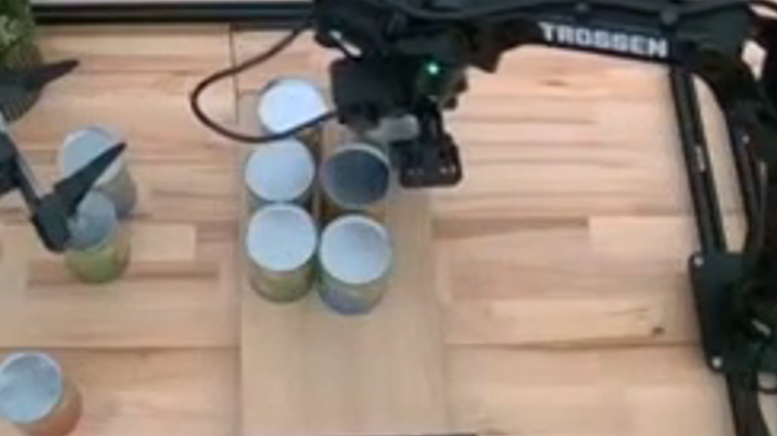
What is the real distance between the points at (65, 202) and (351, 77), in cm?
27.4
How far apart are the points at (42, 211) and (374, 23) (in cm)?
30.6
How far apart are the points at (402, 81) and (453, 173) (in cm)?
9.7
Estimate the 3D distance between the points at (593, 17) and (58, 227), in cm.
43.8
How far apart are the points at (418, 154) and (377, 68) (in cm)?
8.5
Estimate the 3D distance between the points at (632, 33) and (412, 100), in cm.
23.2
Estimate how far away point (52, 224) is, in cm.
80.8
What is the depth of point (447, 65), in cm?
82.0
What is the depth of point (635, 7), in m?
0.719
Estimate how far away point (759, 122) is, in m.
0.705
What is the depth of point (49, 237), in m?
0.806
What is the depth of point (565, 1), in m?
0.737
